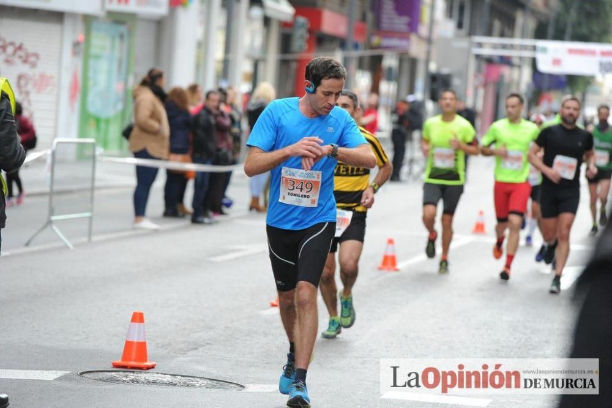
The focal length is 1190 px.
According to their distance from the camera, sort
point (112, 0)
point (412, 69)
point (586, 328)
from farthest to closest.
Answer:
point (412, 69)
point (112, 0)
point (586, 328)

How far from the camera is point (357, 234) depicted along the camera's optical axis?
29.2ft

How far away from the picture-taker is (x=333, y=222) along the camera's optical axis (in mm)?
6617

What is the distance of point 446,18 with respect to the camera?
58.0 m

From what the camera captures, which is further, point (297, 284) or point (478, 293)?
point (478, 293)

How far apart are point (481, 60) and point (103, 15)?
39.5 metres

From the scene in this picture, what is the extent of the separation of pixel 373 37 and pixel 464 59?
29.1ft

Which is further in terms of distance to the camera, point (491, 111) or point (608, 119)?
point (491, 111)

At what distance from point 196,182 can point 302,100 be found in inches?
386

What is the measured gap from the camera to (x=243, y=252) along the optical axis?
45.0 feet

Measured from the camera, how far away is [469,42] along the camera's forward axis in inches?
1487

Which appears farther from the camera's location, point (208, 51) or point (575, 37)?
point (575, 37)

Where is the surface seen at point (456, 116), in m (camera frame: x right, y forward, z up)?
(1.66, 13.18, 0.97)

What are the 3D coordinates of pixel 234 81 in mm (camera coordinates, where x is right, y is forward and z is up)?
(-2025, 33625, 3438)

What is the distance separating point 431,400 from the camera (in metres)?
6.71

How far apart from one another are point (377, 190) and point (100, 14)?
16956 millimetres

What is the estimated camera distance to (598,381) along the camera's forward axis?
3689 millimetres

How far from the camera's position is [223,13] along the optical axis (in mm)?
33281

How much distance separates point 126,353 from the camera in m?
7.15

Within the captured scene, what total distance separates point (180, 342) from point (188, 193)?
12.8 metres

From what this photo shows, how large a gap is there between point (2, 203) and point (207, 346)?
2349 mm

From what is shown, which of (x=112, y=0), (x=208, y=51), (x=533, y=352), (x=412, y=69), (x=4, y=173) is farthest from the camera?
(x=412, y=69)

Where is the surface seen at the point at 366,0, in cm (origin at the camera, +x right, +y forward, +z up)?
(230, 4547, 773)
